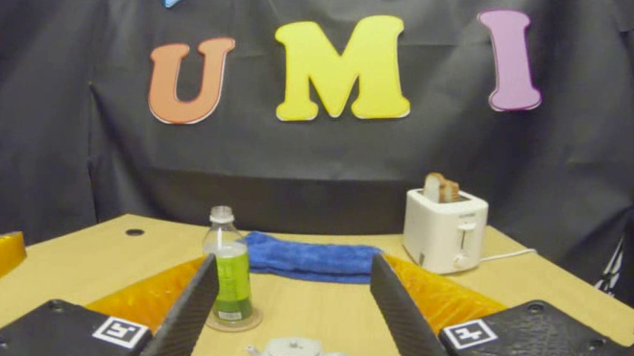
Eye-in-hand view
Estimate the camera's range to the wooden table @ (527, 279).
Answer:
46.6 cm
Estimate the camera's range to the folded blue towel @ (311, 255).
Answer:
61.2 cm
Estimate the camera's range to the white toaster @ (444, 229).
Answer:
53.4 cm
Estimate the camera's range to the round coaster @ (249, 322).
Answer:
41.8 cm
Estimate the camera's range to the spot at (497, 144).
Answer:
67.6 cm
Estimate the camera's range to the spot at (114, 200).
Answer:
94.0 cm
